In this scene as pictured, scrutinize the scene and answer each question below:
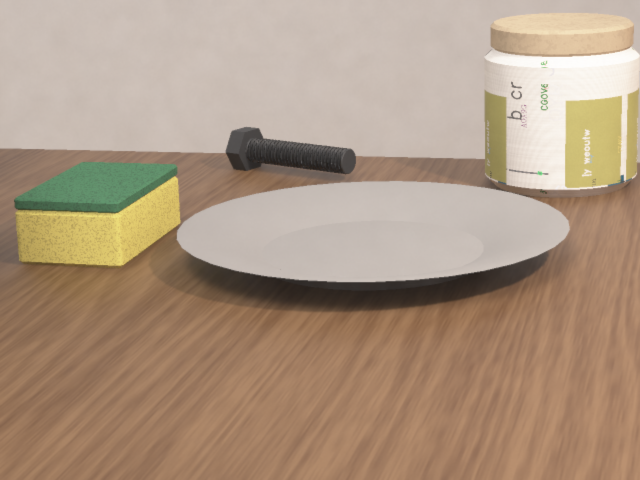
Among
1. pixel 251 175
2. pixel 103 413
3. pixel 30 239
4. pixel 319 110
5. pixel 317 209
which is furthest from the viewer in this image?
pixel 319 110

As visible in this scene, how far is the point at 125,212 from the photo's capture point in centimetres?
77.8

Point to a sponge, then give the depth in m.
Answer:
(97, 214), 0.773 m

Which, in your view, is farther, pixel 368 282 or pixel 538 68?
pixel 538 68

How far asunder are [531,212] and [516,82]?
0.346ft

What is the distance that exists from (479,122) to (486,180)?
104.16 inches

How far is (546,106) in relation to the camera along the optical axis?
87.4 cm

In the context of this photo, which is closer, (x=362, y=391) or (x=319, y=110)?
(x=362, y=391)

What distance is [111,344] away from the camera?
26.21 inches

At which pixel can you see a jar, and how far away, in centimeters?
(561, 104), 87.1 centimeters

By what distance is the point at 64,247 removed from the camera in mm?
781

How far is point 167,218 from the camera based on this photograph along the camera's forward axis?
835 millimetres

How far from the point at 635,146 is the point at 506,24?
10.3 cm

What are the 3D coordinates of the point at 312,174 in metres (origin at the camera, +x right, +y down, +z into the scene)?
(-0.005, -0.041, 0.969)

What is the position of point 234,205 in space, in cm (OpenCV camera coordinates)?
(-4.6, -1.8, 83.5)

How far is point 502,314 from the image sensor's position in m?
0.688

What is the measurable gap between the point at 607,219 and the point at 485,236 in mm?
85

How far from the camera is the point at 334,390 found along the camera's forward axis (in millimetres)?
604

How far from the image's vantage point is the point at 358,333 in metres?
0.669
